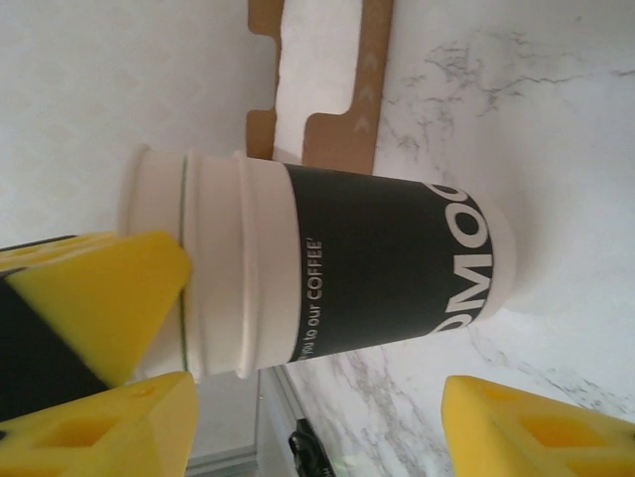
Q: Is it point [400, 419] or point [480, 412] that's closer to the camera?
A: Should be point [480, 412].
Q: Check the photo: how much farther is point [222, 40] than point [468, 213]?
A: Point [222, 40] is 33.2 cm farther back.
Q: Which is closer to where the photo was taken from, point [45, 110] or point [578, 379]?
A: That's point [578, 379].
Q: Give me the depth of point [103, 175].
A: Its depth is about 49.1 cm.
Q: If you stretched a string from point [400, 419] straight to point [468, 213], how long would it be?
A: Just about 18.2 cm.
